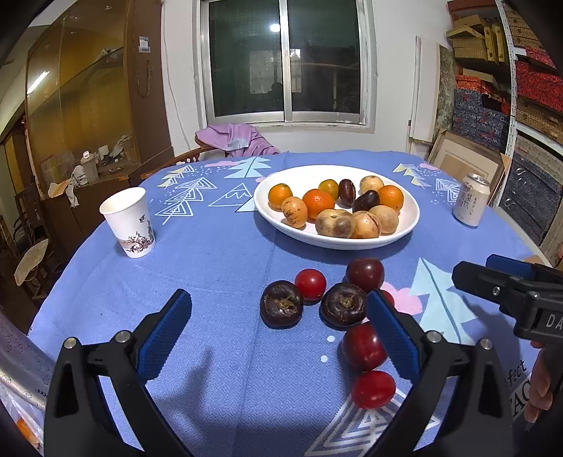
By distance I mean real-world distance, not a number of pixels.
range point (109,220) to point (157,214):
14 cm
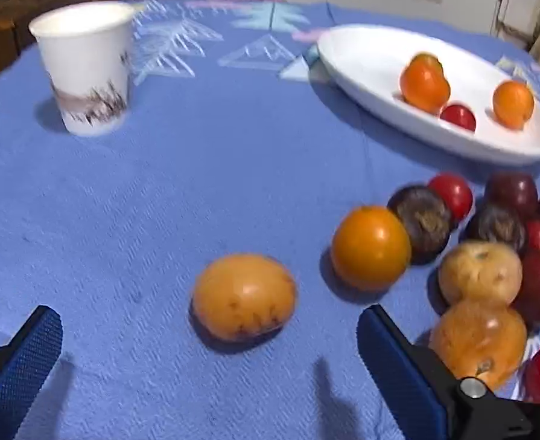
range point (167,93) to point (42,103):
11 cm
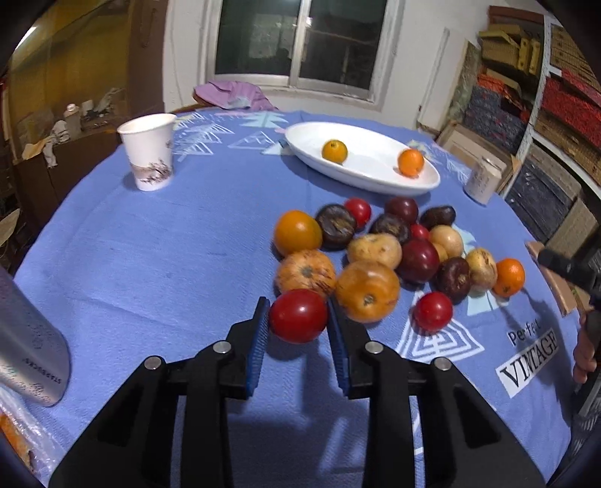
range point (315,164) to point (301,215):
13 cm
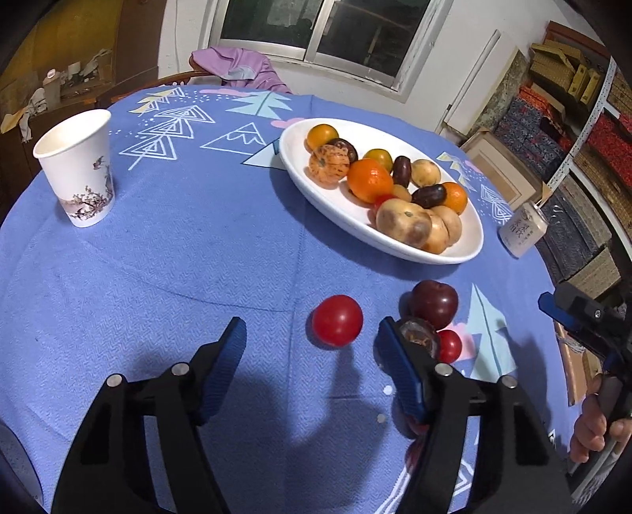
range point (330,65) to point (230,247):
136 cm
